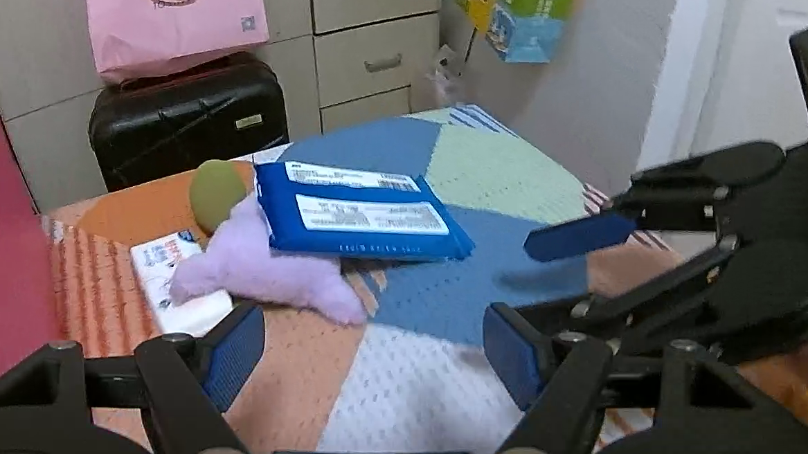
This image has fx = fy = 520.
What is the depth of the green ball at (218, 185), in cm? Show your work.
Physical size ≈ 4.7 cm
Edges: (194, 216), (236, 163)
Size in pixels = √((236 − 194)² + (216 − 163)²) = 68 px
Depth = focal length × physical size / size in pixels = 520 × 4.7 / 68 = 35.9 cm
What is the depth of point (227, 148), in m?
0.89
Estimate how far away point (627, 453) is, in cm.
5.6
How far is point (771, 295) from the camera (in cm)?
12.3
